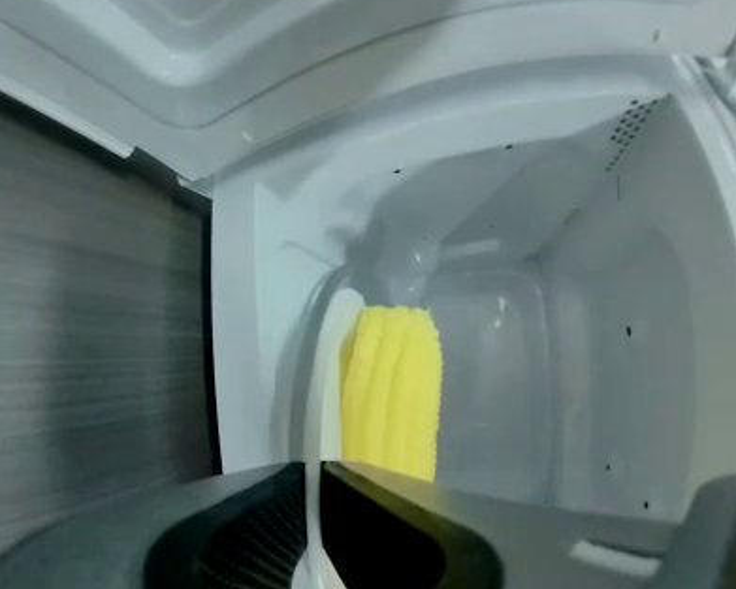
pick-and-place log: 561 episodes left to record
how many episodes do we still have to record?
There are 561 episodes left to record.
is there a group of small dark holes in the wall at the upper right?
Yes, there's a cluster of small dark holes there.
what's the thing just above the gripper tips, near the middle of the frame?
ridged, bumpy thing, looks like corn
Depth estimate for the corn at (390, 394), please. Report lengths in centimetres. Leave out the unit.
12.8
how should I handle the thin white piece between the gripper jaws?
hold the edge firmly, keep it steady
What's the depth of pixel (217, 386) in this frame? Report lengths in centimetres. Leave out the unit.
10.9
